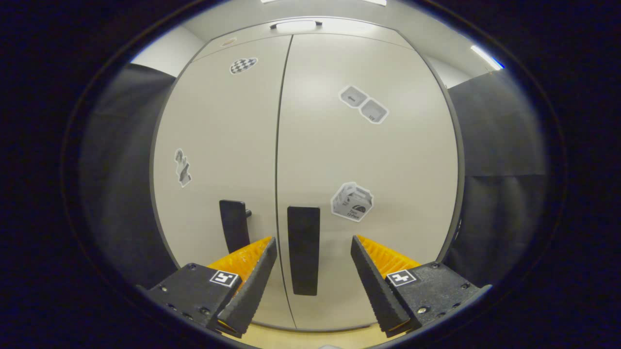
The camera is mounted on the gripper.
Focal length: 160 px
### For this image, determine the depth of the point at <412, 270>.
7 cm.

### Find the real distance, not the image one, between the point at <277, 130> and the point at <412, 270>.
19 cm.

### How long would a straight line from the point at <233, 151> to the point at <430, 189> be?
25 cm.

